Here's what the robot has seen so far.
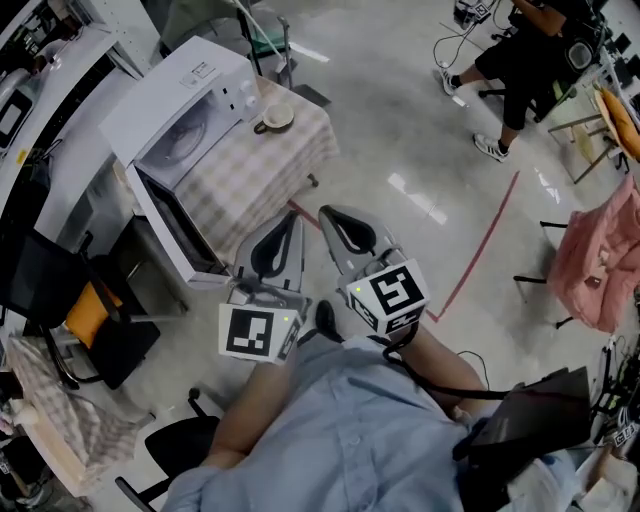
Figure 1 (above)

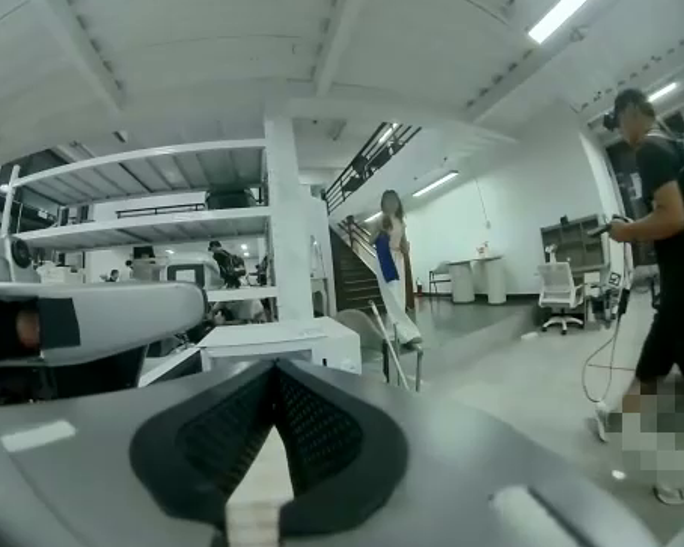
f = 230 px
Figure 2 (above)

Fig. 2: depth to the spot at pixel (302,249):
157 cm
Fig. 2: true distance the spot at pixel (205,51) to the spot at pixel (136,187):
123 cm
